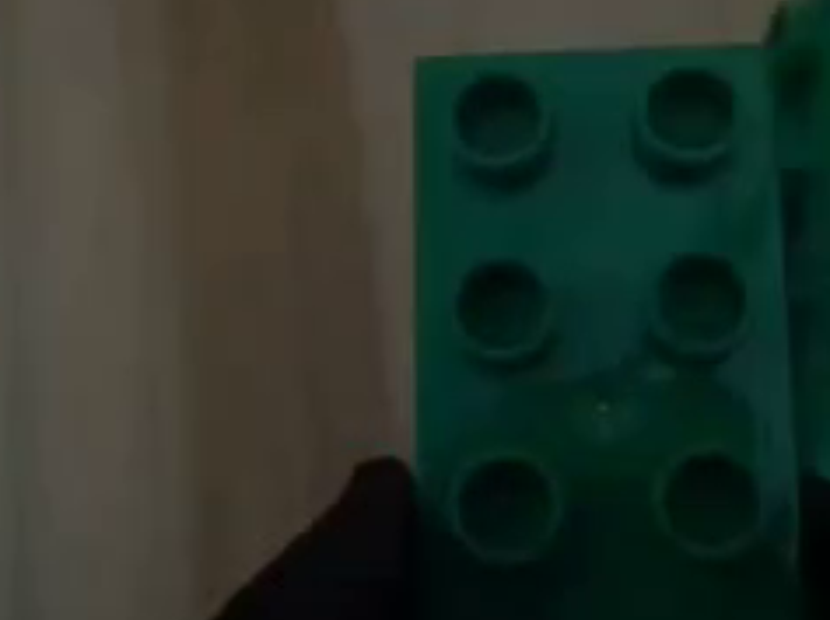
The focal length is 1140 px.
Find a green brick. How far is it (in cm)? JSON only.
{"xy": [604, 422], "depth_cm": 9.4}
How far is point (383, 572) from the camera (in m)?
0.081
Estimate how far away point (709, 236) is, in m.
0.097
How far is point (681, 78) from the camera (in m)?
0.099
